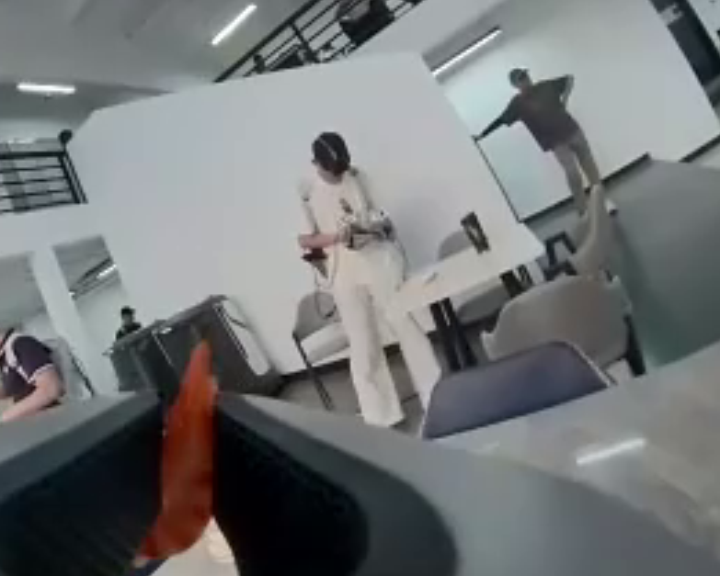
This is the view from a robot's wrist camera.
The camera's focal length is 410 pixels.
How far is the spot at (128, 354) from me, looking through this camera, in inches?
147.7 inches.

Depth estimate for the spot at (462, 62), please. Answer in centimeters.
492.0 centimeters.

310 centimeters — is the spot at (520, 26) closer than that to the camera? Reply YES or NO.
NO.

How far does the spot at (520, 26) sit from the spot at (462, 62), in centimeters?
82.5 centimeters.

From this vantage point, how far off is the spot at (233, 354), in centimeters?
355.8 centimeters.

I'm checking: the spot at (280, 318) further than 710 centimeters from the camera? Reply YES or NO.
NO.

